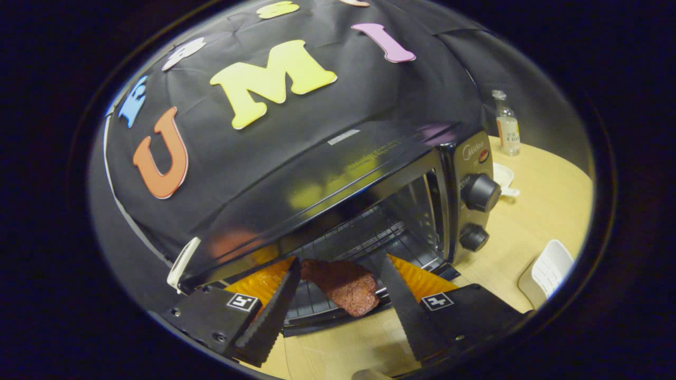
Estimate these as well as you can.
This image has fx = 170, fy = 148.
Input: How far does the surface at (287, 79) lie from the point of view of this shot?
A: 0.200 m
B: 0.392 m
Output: B
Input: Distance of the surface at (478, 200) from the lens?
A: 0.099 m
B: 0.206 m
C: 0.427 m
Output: A
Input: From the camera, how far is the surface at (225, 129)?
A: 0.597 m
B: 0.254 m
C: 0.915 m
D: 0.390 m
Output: D
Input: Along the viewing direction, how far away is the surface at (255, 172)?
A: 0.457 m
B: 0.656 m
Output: A
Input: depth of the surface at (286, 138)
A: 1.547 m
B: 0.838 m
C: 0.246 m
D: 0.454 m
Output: D
